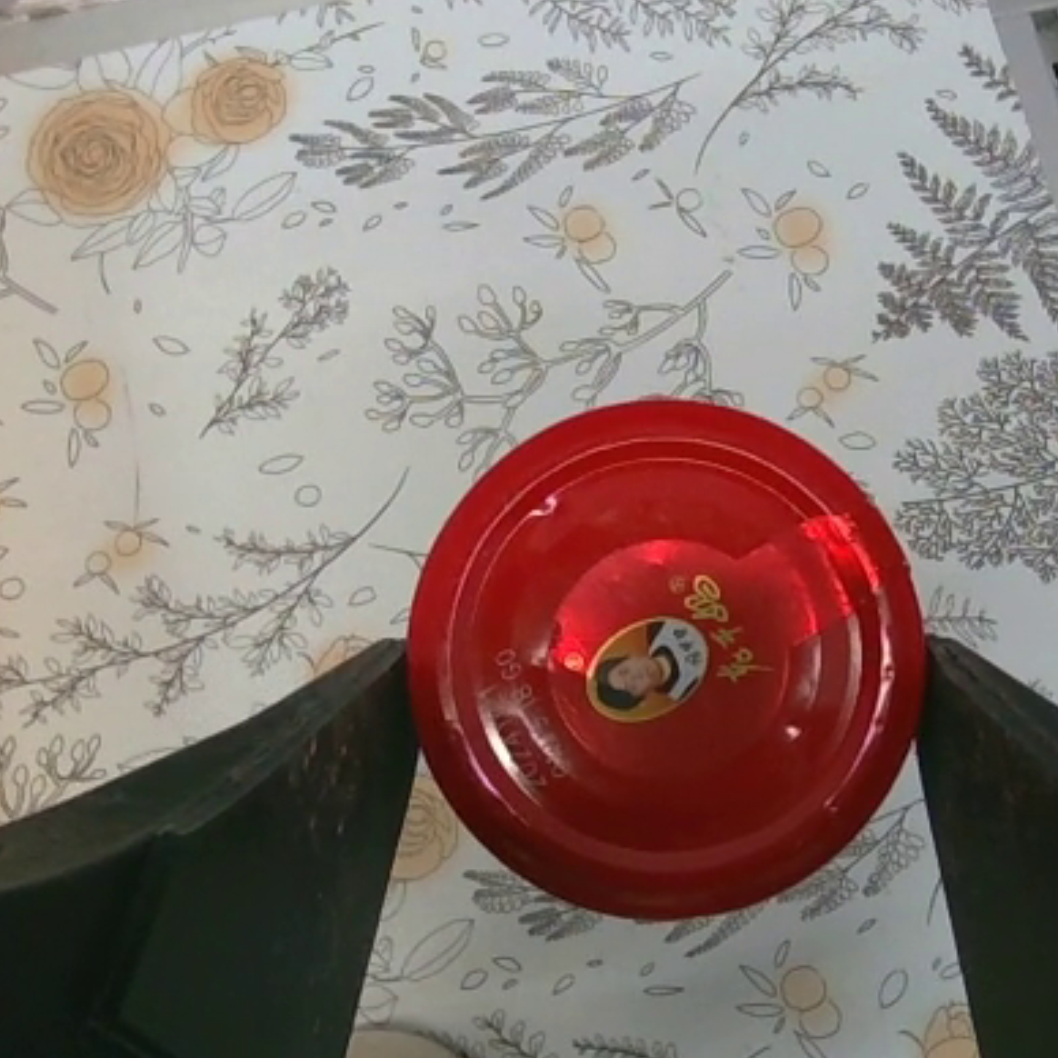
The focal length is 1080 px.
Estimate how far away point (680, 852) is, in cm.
13.0
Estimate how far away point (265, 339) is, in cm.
28.3
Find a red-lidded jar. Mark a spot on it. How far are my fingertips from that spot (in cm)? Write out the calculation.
Where the fingertips would meet: at (664, 665), depth ≈ 14.9 cm
Red-lidded jar: at (663, 636), depth ≈ 13.1 cm
Forward = object depth − fingertip depth = 13.1 − 14.9 = -1.8 cm
Right of the fingertips ≈ 0.0 cm
Down from the fingertips ≈ -0.6 cm
Straight-line distance = √(forward² + right² + down²) = √((-1.8)² + 0.0² + (-0.6)²) = 1.9 cm
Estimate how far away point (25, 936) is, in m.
0.061
